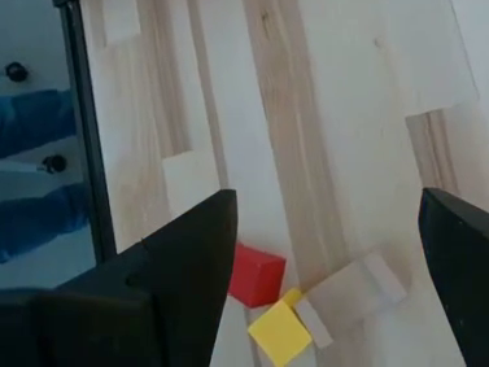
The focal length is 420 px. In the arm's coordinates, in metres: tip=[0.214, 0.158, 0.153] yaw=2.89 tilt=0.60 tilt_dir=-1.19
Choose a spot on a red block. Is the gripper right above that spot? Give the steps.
Red block: pixel (257, 265)
Where the gripper would land: (407, 193)
Error right in the picture ≈ -0.092 m
Error up in the picture ≈ -0.046 m
Picture right, in the arm's axes = (cos(yaw), sin(yaw)) = (cos(2.89), sin(2.89)) = (-0.969, 0.249)
Picture up, in the arm's axes = (-sin(yaw), cos(yaw)) = (-0.249, -0.969)
Move = error right × picture right + error up × picture up = -0.092 × (-0.969, 0.249) + (-0.046) × (-0.249, -0.969) = (0.101, 0.022) m
Goal = tip + move = (0.214, 0.158) + (0.101, 0.022) = (0.315, 0.180) m
Distance to move = √(0.101² + 0.022²) = 0.103 m
Lined up (within 0.02 m)? 0.103 ≥ 0.02, so no
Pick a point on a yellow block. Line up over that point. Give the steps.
Yellow block: pixel (278, 332)
Where the gripper would land: (407, 193)
Error right in the picture ≈ -0.074 m
Error up in the picture ≈ -0.083 m
Picture right, in the arm's axes = (cos(yaw), sin(yaw)) = (cos(2.89), sin(2.89)) = (-0.969, 0.249)
Picture up, in the arm's axes = (-sin(yaw), cos(yaw)) = (-0.249, -0.969)
Move = error right × picture right + error up × picture up = -0.074 × (-0.969, 0.249) + (-0.083) × (-0.249, -0.969) = (0.092, 0.062) m
Goal = tip + move = (0.214, 0.158) + (0.092, 0.062) = (0.306, 0.220) m
Distance to move = √(0.092² + 0.062²) = 0.111 m
Lined up already (within 0.02 m)? 0.111 ≥ 0.02, so no
